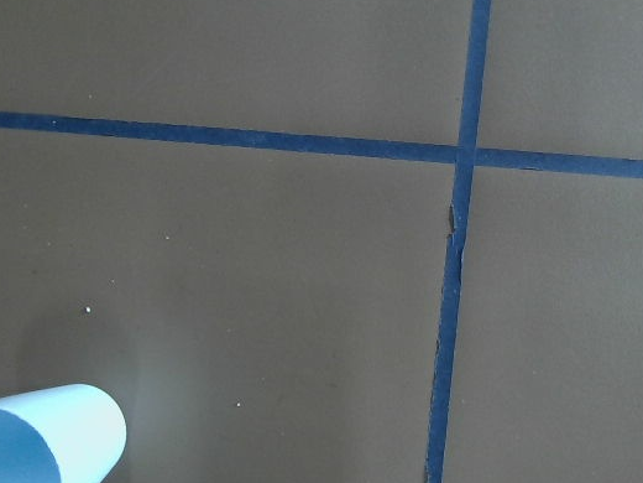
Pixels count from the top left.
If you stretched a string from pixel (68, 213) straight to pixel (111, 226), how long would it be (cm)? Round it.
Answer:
Roughly 3 cm
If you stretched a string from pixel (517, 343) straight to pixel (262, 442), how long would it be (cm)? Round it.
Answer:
Roughly 16 cm
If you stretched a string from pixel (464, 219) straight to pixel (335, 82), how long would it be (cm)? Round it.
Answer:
Roughly 11 cm
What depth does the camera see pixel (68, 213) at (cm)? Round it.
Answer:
Roughly 35 cm
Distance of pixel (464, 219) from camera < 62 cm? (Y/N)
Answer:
Y
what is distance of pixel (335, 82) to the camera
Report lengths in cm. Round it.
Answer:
Roughly 33 cm
